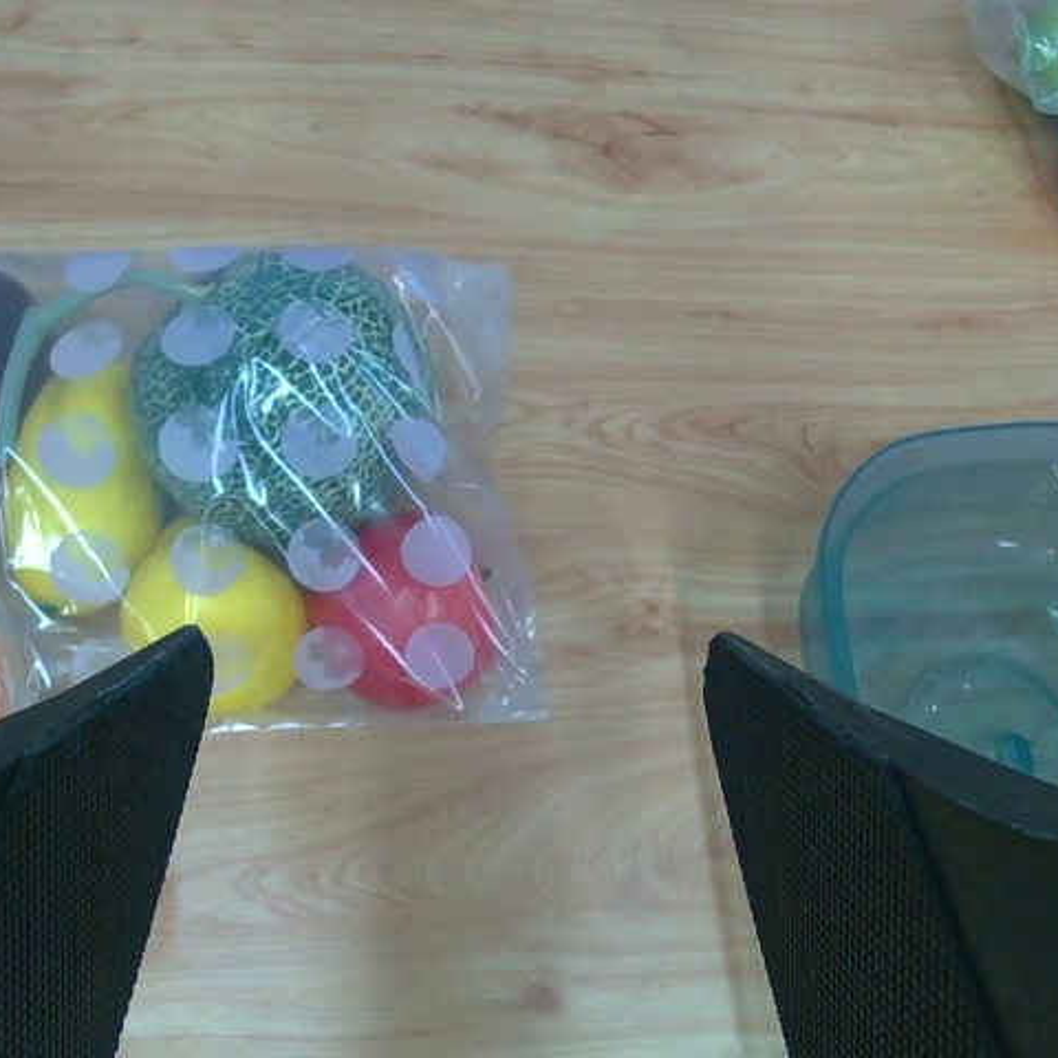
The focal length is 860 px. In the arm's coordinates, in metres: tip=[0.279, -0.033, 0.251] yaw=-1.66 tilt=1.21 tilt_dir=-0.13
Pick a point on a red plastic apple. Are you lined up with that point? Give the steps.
Red plastic apple: pixel (411, 627)
Going straight down, the gripper lands at: (394, 765)
Error right in the image: about 0.001 m
Error up in the image: about 0.043 m
Image right, in the arm's axes = (cos(yaw), sin(yaw)) = (cos(-1.66), sin(-1.66)) = (-0.089, -0.996)
Image up, in the arm's axes = (-sin(yaw), cos(yaw)) = (0.996, -0.089)
Move = error right * image right + error up * image up = 0.001 * (-0.089, -0.996) + 0.043 * (0.996, -0.089) = (0.043, -0.005) m
New position = tip + move = (0.279, -0.033) + (0.043, -0.005) = (0.322, -0.038) m
Length of the move = sqrt(0.043^2 + (-0.005)^2) = 0.043 m
Lined up (within 0.02 m)? 0.043 >= 0.02, so no
